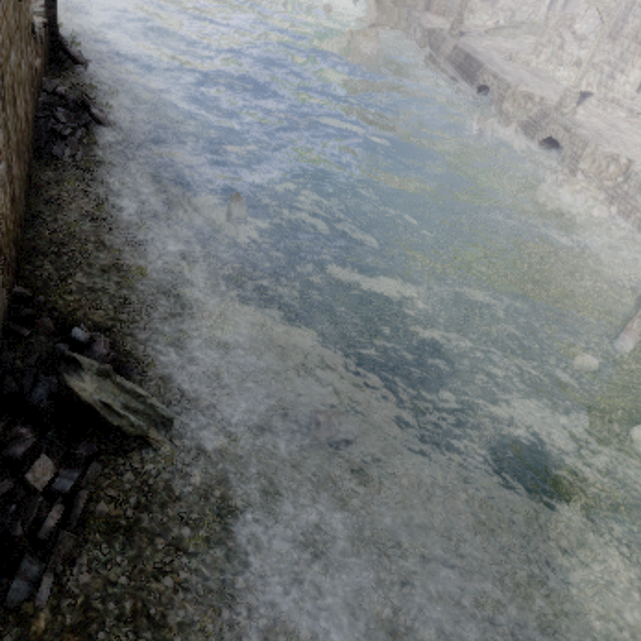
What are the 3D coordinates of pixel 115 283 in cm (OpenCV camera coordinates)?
(-539, -93, 1496)

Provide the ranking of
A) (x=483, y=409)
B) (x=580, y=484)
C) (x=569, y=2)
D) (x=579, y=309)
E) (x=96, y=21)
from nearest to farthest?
(x=580, y=484)
(x=483, y=409)
(x=579, y=309)
(x=96, y=21)
(x=569, y=2)

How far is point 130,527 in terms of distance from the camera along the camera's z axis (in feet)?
30.3

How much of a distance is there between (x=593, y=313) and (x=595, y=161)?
1172cm

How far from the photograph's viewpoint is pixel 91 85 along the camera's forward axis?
2602 cm

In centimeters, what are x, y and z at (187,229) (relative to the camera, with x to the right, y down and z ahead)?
(-437, -284, 1899)

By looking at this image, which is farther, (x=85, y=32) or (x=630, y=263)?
(x=85, y=32)

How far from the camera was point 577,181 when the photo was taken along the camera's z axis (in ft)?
94.0

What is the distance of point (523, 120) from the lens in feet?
112

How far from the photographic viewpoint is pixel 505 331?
18947mm

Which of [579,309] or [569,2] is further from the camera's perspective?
[569,2]

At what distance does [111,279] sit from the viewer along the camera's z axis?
15.0 m

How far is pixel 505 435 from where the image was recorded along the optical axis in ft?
49.2

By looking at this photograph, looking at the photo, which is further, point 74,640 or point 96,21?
point 96,21

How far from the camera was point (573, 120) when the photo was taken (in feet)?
105

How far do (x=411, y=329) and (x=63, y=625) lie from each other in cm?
1269

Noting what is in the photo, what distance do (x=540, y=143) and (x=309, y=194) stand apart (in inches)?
582

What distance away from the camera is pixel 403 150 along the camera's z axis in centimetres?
3022

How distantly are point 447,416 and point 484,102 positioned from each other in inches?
1110

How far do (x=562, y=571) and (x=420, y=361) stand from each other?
6.38 metres

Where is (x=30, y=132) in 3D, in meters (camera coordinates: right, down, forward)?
(-8.81, -5.65, 17.42)

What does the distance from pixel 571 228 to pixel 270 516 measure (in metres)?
20.0

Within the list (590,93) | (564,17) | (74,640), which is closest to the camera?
(74,640)
